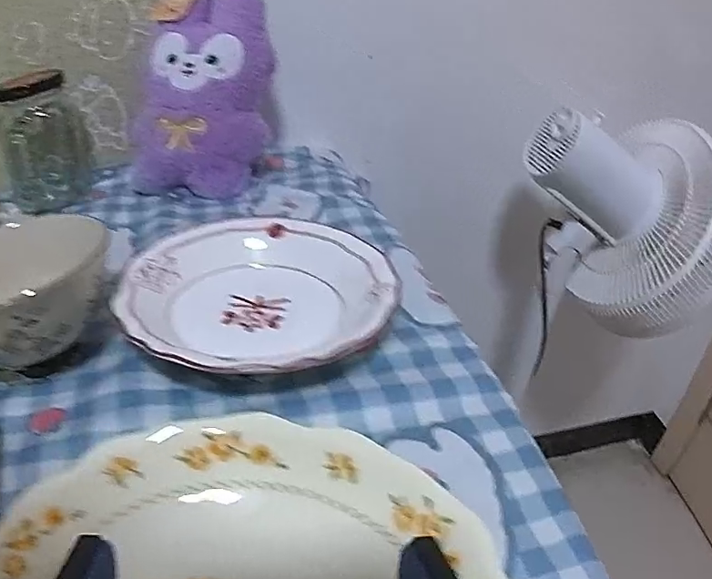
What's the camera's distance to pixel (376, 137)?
Approximately 68.5 cm.

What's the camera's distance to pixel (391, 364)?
Approximately 33.3 cm.

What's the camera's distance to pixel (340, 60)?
Approximately 62.1 cm.

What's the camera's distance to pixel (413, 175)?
Approximately 72.9 cm.

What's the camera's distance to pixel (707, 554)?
Approximately 100.0 cm.

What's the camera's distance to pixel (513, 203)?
Approximately 79.6 cm.

